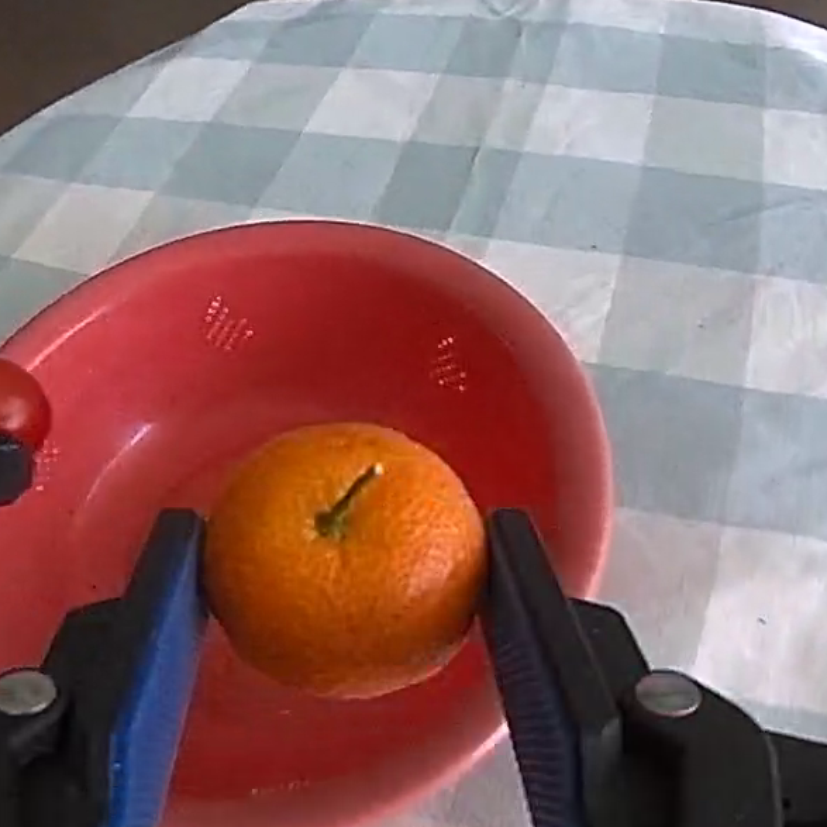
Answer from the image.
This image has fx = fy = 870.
true width of the orange mandarin ... 35 mm
